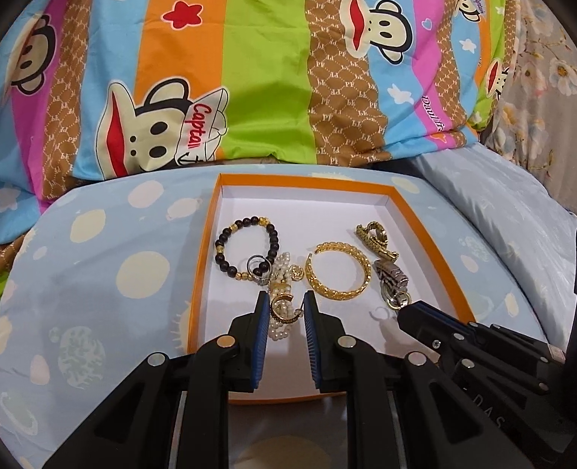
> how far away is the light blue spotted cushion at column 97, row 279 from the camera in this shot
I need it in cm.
The depth is 14.9 centimeters.
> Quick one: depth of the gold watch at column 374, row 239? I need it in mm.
I'd say 219 millimeters.
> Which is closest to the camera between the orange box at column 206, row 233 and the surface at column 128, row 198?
The orange box at column 206, row 233 is nearer.
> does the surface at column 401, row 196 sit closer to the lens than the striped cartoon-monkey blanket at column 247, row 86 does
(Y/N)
Y
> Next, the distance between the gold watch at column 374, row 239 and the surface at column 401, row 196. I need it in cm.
Around 7.6 centimeters.
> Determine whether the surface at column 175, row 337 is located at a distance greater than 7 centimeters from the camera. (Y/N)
Y
